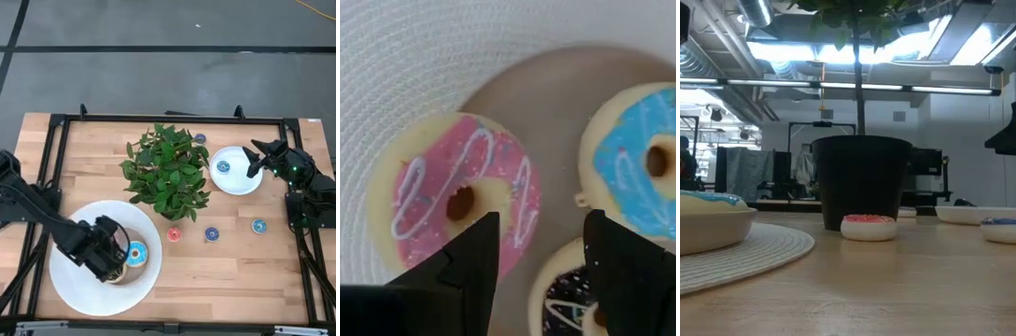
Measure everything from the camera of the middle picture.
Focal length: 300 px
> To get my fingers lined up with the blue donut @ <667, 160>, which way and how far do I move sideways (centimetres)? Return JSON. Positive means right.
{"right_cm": 7.9}
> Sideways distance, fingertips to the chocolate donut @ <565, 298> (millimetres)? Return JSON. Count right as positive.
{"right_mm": 21}
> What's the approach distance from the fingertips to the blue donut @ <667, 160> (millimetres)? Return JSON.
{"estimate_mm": 61}
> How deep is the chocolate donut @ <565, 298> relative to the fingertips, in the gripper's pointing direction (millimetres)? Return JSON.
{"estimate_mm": 26}
